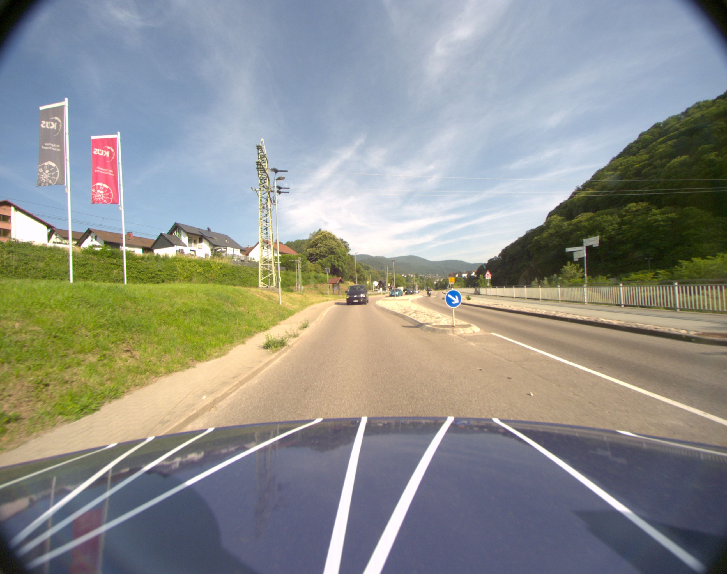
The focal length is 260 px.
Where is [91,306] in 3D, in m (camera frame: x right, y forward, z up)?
(-5.92, 5.52, -0.36)

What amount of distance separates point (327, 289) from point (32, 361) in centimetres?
5978

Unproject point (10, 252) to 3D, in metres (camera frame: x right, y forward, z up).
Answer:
(-30.17, 21.73, 3.22)

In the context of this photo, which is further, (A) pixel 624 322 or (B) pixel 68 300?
(A) pixel 624 322

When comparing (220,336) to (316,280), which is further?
(316,280)

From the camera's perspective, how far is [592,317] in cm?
1036

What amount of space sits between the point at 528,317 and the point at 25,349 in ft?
50.3

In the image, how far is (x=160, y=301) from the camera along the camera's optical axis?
788 centimetres

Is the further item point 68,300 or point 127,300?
point 127,300

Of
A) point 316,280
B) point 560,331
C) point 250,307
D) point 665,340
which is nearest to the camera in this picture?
point 665,340

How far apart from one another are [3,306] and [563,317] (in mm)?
15775

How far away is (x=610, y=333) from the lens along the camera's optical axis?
774 cm

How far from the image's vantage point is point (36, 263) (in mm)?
21906

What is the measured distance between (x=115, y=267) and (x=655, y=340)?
133ft

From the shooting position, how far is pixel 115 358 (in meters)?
4.58

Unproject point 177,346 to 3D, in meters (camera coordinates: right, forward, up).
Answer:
(-4.21, 5.72, -1.28)

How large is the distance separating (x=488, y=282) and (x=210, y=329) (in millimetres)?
38897

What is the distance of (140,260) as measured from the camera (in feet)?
107

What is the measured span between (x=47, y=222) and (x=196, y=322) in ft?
241

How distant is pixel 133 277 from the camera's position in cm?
2753

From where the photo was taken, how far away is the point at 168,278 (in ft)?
99.6

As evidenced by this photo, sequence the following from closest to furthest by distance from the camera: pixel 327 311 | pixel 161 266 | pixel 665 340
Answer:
pixel 665 340 < pixel 327 311 < pixel 161 266

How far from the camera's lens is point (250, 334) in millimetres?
8445
